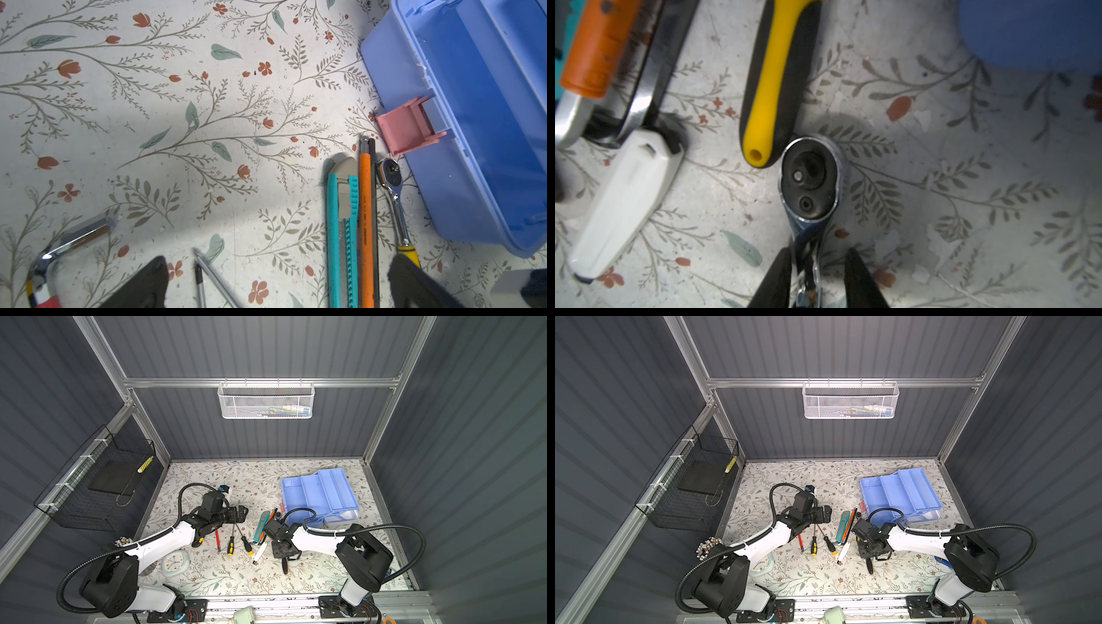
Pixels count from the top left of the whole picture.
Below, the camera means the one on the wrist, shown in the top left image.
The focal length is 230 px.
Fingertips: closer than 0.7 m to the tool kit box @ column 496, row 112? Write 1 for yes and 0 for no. 1
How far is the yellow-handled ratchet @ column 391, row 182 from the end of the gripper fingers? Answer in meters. ~0.192 m
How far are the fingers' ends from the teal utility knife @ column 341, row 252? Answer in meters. ~0.138 m
